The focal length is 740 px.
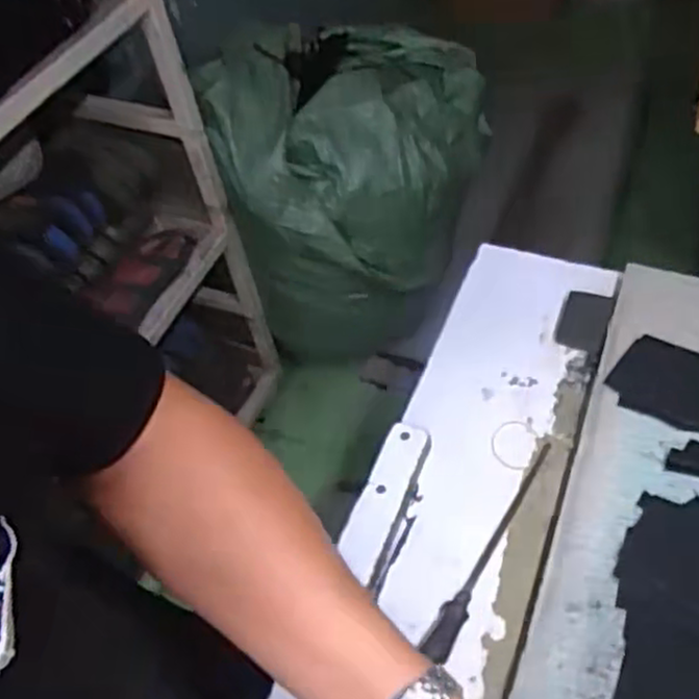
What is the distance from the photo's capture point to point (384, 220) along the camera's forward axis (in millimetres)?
1391

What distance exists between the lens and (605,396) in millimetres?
649

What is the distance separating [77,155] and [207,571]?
121.4cm

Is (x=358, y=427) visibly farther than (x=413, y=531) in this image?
Yes

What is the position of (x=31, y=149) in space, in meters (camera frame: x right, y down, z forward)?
(-0.488, -0.319, 1.284)

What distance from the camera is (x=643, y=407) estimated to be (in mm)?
633

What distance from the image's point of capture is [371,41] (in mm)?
1509

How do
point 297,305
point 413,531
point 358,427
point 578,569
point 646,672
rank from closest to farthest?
point 646,672
point 578,569
point 413,531
point 297,305
point 358,427

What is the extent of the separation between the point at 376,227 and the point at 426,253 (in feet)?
0.45

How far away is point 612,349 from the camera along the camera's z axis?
0.69 metres

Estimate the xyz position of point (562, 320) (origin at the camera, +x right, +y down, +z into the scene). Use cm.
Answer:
(22.2, -3.1, 74.1)

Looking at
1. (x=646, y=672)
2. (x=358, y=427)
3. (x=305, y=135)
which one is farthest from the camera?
(x=358, y=427)

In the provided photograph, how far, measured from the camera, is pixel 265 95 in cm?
142.0

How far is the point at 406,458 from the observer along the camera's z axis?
0.66 meters

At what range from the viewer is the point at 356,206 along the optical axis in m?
1.37

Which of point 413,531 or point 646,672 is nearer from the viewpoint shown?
point 646,672

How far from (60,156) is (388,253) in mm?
613

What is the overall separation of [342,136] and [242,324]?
60.0 centimetres

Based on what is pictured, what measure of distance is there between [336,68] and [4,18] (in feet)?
1.98

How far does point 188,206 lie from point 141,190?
8.9 cm

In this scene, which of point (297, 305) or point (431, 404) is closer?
point (431, 404)

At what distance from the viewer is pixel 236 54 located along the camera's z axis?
1.46 meters

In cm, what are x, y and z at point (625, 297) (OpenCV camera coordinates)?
(28.4, -5.4, 72.2)
